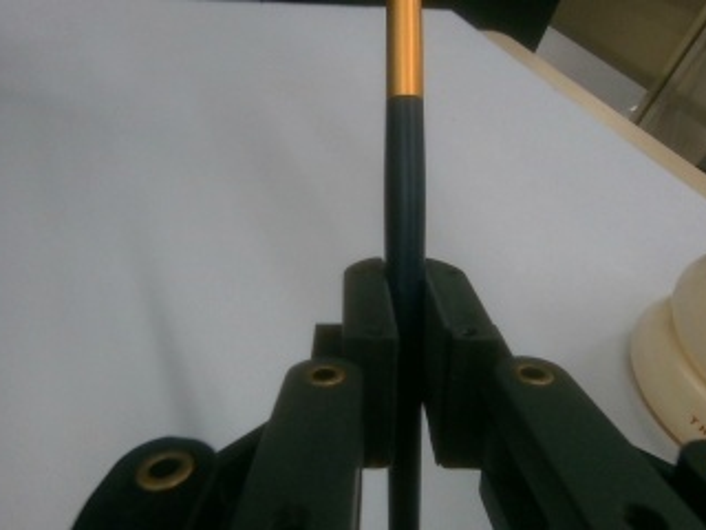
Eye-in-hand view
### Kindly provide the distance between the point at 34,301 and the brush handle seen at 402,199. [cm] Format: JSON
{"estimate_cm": 18.2}

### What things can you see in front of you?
I can see a thin dark rod with a gold-colored section between my black gripper fingers, a white surface, and part of a rounded cream-colored object with red lettering.

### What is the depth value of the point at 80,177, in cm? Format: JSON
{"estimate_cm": 25.7}

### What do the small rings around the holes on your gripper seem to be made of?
Brass-colored metal

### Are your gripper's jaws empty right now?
No, they hold something.

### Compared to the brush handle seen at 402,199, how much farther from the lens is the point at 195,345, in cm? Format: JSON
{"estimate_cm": 11.0}

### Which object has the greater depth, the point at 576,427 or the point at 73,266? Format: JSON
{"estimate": "point at 73,266"}

